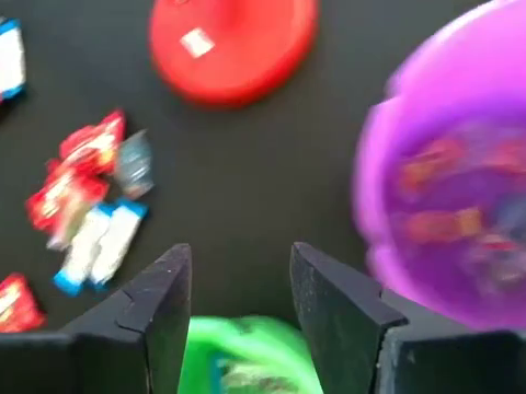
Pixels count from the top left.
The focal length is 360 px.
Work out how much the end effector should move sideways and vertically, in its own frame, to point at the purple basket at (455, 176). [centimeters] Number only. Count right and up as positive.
(+16.7, -2.0)
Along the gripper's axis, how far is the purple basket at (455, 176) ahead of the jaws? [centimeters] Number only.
15.2
